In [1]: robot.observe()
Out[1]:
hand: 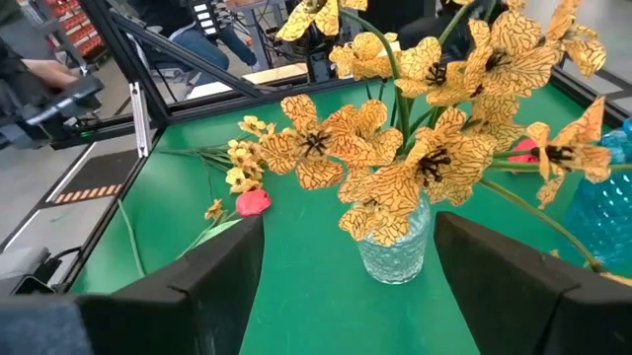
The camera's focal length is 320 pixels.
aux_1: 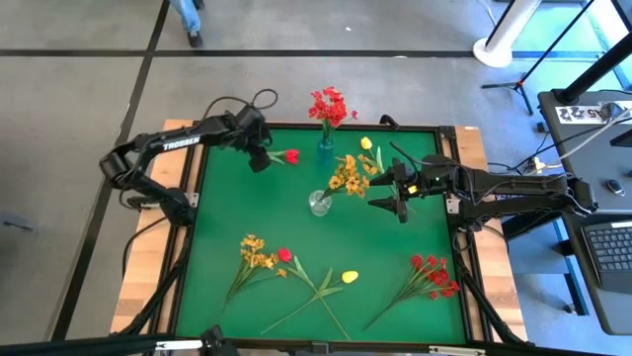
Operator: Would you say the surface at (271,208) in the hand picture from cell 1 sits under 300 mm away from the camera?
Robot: no
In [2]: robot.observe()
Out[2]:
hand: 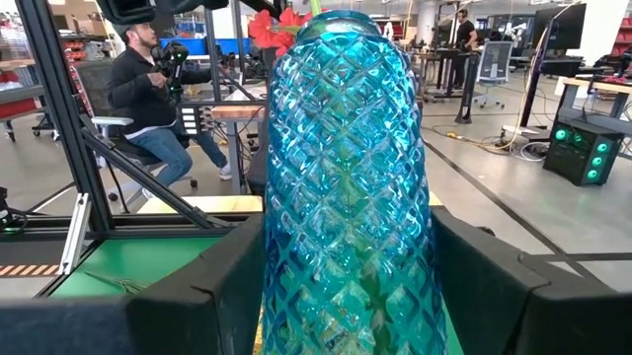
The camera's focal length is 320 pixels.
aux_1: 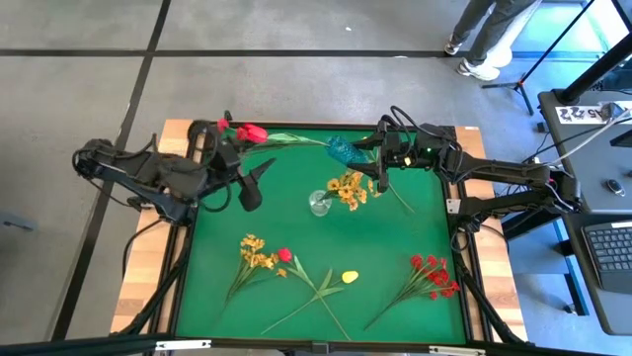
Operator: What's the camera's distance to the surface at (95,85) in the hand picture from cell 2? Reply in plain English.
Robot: Roughly 2196 mm from the viewpoint.
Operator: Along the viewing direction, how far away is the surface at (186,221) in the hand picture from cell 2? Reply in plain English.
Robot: It's roughly 705 mm from the lens.
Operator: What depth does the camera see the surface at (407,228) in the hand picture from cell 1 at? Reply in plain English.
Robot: It's roughly 130 mm from the lens.
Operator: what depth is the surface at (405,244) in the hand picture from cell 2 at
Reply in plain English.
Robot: I'd say 88 mm.
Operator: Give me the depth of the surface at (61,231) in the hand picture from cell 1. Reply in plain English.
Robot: That's 1908 mm.
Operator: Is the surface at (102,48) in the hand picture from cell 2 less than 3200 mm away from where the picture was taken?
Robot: no
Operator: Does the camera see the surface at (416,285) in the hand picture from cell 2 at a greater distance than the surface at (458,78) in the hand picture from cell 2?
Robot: no
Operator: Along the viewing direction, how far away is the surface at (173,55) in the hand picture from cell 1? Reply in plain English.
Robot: Estimated at 622 mm.
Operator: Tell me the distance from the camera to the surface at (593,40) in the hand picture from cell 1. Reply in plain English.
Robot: Depth: 112 mm.
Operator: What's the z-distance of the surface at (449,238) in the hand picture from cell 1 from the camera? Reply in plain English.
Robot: It's about 95 mm away.
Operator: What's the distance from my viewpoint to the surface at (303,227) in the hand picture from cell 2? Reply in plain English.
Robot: Somewhere near 90 mm.
